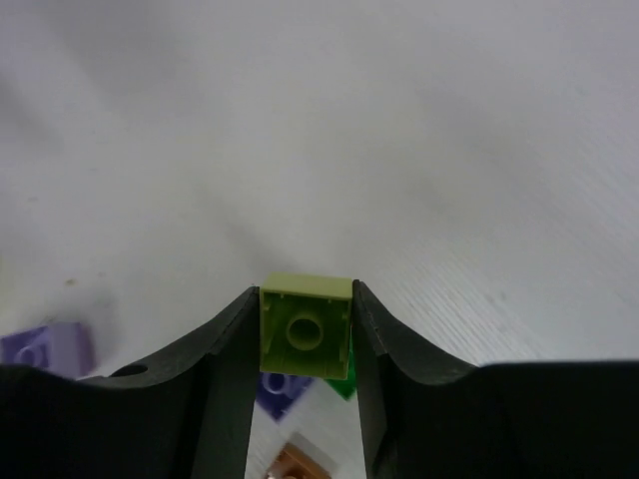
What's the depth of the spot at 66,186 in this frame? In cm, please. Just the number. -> 27.5
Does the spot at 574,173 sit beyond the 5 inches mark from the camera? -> yep
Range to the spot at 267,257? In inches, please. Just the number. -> 9.7
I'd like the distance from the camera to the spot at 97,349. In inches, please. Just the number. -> 9.8
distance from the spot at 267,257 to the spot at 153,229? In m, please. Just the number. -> 0.081
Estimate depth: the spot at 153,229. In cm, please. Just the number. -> 26.0
